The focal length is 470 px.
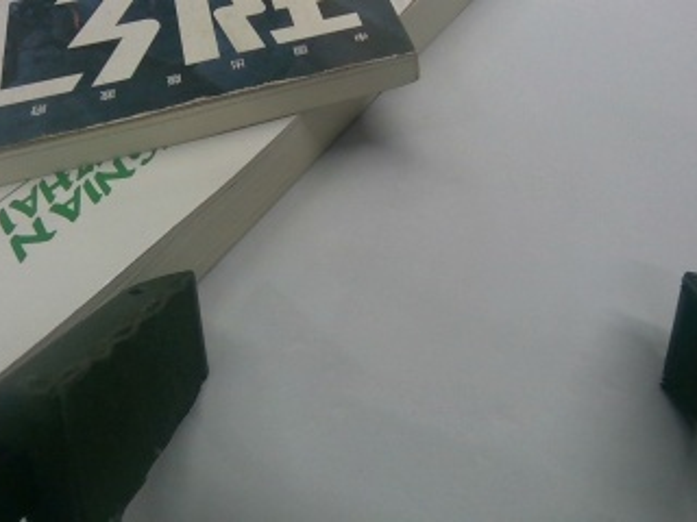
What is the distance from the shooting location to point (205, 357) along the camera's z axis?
0.097m

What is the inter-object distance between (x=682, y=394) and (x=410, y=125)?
0.285 feet

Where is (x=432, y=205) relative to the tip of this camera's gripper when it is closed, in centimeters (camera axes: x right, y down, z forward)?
(0.1, -2.2, 0.2)

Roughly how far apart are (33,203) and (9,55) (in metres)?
0.036

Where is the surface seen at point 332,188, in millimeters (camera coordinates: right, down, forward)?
(-4, -18, 117)

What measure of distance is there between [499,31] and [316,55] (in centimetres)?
7.0

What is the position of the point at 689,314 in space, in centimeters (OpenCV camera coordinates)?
(5.7, 0.9, 7.3)

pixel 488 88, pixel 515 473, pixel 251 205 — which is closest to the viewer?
pixel 515 473

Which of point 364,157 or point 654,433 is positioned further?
point 364,157

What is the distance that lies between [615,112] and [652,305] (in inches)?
2.23

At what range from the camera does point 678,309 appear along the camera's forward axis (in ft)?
0.252

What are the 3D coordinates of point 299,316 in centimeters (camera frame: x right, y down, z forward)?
(-1.0, 1.2, 10.3)

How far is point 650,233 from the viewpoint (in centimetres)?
10.6

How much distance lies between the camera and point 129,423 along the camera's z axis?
6.6cm

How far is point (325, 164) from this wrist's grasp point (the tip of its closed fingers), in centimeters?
4.2

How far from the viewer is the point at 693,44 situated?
0.433 ft

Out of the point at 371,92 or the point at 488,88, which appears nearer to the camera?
the point at 371,92

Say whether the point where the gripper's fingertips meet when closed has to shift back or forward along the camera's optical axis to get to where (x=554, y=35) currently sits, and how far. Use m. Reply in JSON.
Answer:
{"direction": "forward", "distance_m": 0.026}

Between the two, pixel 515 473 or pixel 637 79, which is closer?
pixel 515 473

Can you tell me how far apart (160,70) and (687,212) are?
124mm

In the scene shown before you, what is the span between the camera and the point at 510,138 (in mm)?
121

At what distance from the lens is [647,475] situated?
0.273 ft

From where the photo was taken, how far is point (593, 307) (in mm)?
99

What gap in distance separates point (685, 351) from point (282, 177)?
88mm

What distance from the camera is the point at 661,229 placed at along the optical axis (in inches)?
4.16

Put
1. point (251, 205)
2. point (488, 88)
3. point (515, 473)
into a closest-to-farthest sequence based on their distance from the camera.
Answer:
point (515, 473) → point (251, 205) → point (488, 88)

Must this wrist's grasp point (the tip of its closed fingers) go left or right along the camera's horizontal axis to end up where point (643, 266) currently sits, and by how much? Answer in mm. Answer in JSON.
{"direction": "right", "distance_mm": 48}
